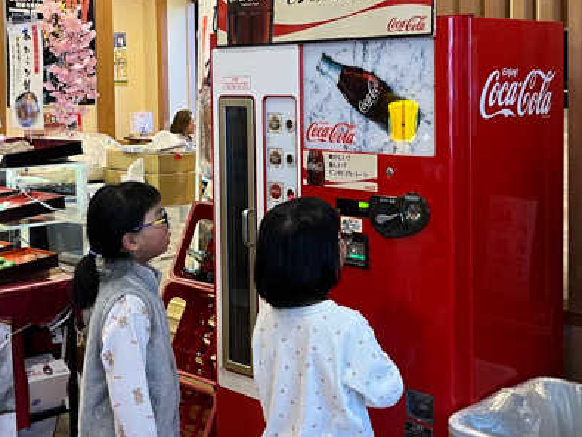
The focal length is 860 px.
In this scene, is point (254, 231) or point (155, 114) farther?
point (155, 114)

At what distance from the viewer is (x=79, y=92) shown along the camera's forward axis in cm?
503

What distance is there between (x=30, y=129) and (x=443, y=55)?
3.41 meters

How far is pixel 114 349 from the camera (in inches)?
85.6

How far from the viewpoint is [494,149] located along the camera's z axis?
83.0 inches

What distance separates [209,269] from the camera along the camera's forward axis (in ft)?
10.5

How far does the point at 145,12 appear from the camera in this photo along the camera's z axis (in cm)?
1320

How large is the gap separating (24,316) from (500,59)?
2135 mm

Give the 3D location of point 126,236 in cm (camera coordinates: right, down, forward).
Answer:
(-43, 5, 224)

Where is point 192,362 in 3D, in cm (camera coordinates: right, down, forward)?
(-36, 52, 321)

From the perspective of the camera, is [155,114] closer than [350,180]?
No

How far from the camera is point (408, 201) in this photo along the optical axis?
212 cm

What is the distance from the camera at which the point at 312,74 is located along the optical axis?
2295 mm

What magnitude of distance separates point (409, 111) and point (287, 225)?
1.45ft

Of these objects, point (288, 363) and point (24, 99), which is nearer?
point (288, 363)

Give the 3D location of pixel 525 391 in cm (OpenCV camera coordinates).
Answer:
(57, 42, 219)

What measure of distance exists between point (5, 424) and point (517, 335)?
2058mm

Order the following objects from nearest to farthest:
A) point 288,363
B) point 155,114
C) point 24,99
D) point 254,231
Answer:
1. point 288,363
2. point 254,231
3. point 24,99
4. point 155,114

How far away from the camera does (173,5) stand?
43.2 feet

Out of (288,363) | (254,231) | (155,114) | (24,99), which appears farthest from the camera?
(155,114)

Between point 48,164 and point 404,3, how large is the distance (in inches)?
86.6

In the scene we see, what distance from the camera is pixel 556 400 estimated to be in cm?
224

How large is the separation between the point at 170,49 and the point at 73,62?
330 inches
